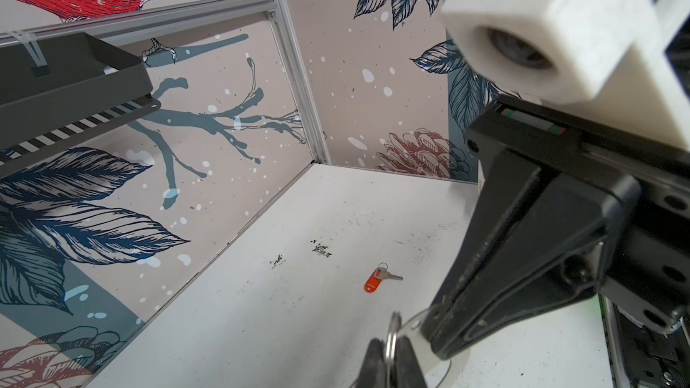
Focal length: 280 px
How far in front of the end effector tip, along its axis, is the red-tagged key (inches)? 13.4
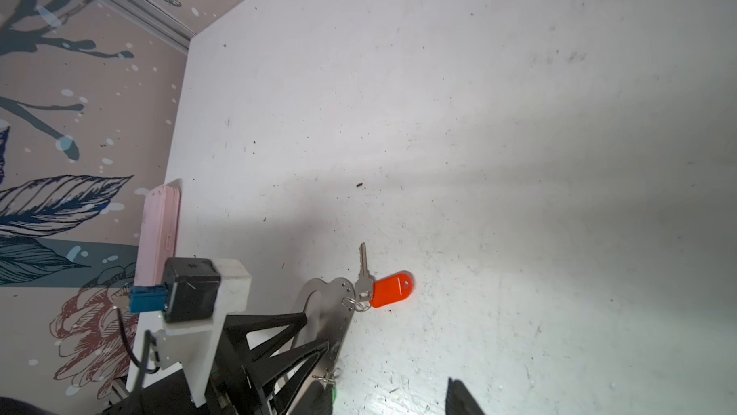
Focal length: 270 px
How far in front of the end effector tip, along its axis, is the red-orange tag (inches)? 5.4
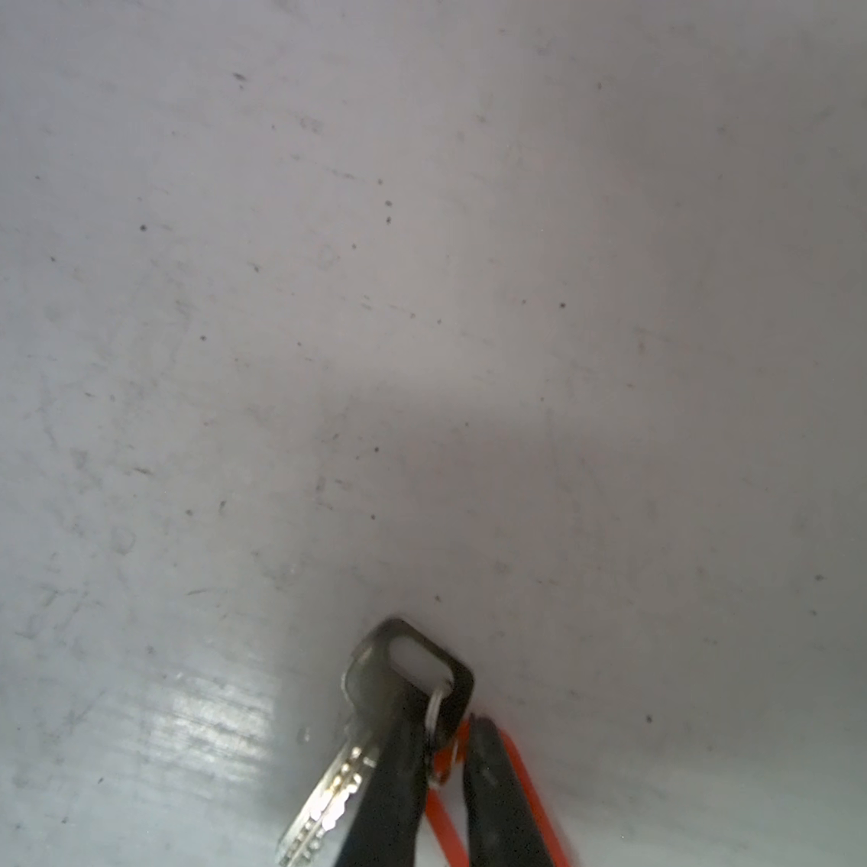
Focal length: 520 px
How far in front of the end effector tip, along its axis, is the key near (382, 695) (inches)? 0.4
